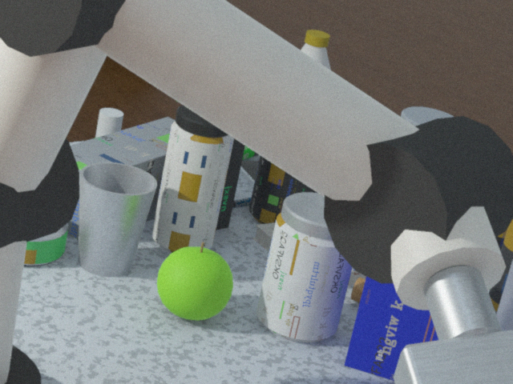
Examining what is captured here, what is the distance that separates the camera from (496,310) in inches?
57.79

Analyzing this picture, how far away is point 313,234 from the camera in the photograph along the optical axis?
50.85 inches

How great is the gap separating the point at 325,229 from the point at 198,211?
19.2 centimetres

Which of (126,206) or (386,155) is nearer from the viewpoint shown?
(386,155)

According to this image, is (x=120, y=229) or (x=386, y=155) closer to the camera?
(x=386, y=155)

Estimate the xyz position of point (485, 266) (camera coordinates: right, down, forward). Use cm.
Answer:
(15.3, 5.0, 93.9)

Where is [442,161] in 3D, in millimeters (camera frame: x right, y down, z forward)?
(124, -21, 934)

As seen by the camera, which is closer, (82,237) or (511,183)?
(511,183)

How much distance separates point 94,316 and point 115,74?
327.5cm

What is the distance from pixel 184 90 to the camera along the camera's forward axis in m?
0.938

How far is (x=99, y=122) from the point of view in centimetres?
162.1

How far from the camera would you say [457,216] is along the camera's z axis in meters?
0.926

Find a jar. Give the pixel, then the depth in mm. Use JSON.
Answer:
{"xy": [303, 274], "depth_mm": 1305}

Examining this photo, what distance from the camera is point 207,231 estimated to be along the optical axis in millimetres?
1453

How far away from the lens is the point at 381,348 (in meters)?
1.297

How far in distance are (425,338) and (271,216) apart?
32.2cm

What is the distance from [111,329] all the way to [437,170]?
0.471m

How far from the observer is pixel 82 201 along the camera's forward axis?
4.464ft
